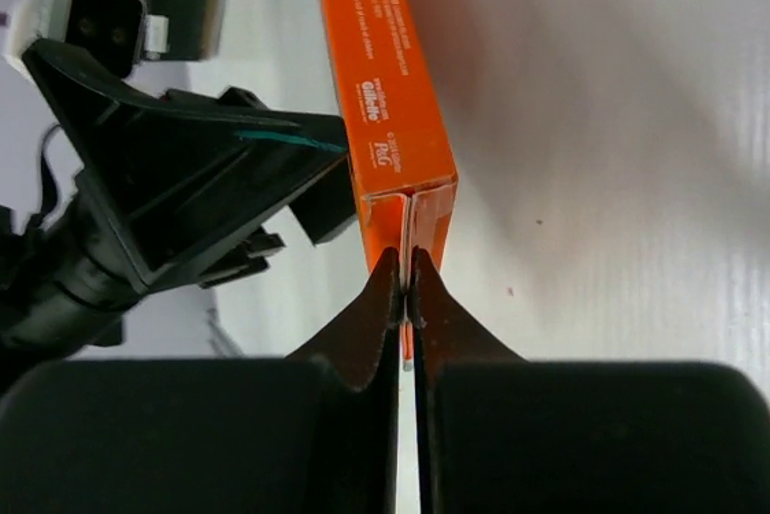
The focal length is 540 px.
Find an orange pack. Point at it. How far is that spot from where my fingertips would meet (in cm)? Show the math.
Where the fingertips would meet: pixel (406, 261), depth ≈ 14.9 cm
Orange pack: pixel (404, 174), depth ≈ 13.1 cm
Ahead = object depth - fingertip depth = 13.1 - 14.9 = -1.8 cm
Right of the fingertips ≈ 0.0 cm
Down from the fingertips ≈ -2.4 cm
Distance = √(ahead² + right² + down²) = √((-1.8)² + 0.0² + (-2.4)²) = 3.0 cm
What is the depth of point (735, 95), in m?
0.14
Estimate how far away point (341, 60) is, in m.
0.15
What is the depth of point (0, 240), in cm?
22.7
